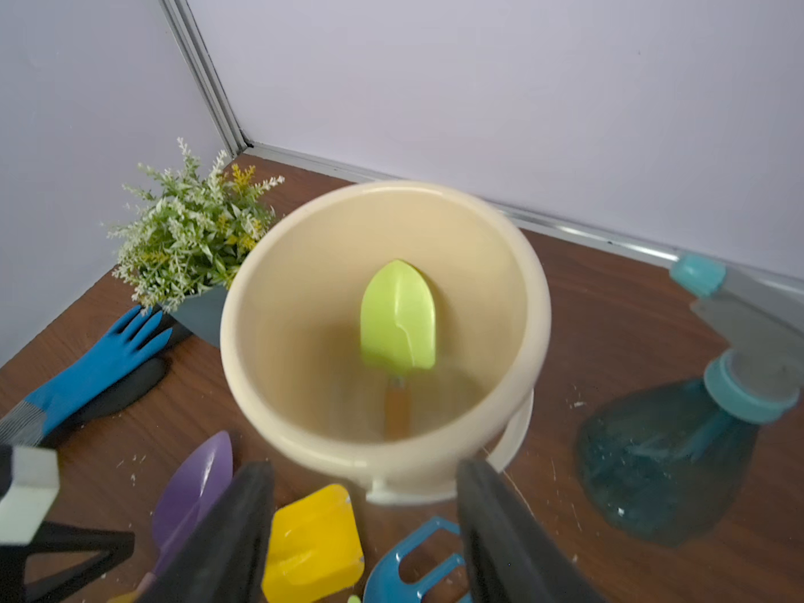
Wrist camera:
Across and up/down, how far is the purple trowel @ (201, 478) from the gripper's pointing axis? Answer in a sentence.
The gripper should go 14.9 centimetres to the left and 26.4 centimetres down.
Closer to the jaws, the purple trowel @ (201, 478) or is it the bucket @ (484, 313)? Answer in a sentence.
Looking at the purple trowel @ (201, 478) and the bucket @ (484, 313), the one closer to the robot's fingers is the bucket.
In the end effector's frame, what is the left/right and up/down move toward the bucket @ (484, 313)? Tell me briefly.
Shift 10.1 centimetres to the right and 7.5 centimetres down.
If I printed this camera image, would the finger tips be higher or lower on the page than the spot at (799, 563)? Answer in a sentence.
The finger tips are higher in the camera image.
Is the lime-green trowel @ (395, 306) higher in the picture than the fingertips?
Yes.
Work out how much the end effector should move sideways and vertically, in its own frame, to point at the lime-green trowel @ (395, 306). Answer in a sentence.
Move the gripper 4.3 centimetres to the right and 10.8 centimetres down.
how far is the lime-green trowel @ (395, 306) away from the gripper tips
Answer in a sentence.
The gap between the jaw tips and the lime-green trowel @ (395, 306) is about 26.9 centimetres.
